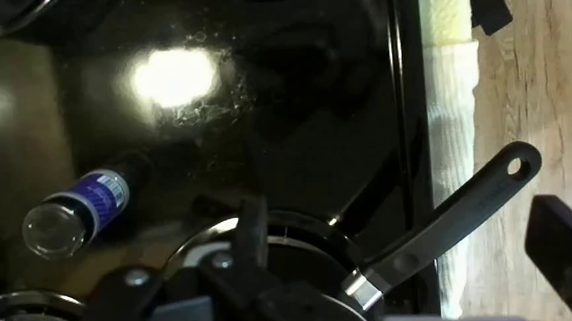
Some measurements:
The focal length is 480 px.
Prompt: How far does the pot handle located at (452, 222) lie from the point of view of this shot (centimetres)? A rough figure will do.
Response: It's roughly 36 centimetres from the lens.

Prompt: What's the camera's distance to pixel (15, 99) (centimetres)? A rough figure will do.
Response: It's about 44 centimetres away.

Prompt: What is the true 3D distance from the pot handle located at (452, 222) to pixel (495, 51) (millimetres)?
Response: Best guess: 1145 millimetres.

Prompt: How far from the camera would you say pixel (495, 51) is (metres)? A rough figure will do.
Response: Approximately 1.35 metres.

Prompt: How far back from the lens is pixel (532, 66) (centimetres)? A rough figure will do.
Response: Close to 136 centimetres.

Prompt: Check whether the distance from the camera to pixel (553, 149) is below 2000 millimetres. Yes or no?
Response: Yes.

